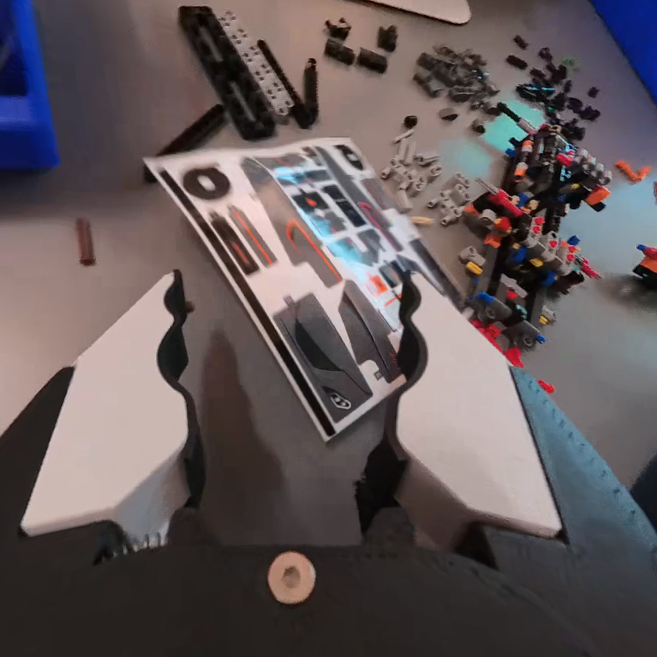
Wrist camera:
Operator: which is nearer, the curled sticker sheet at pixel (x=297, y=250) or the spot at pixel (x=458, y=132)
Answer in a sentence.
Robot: Between the spot at pixel (x=458, y=132) and the curled sticker sheet at pixel (x=297, y=250), the nearer to the camera turns out to be the curled sticker sheet at pixel (x=297, y=250).
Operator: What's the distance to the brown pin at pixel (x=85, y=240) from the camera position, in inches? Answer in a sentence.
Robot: Along the camera's viewing axis, the brown pin at pixel (x=85, y=240) is 6.8 inches out.
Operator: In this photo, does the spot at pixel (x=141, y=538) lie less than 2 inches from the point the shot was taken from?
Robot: No
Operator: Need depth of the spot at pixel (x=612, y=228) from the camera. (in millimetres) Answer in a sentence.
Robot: Along the camera's viewing axis, the spot at pixel (x=612, y=228) is 376 millimetres out.
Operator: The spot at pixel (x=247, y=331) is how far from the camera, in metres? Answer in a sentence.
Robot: The estimated depth of the spot at pixel (x=247, y=331) from the camera is 0.199 metres.
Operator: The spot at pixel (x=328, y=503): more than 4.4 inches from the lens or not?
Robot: Yes
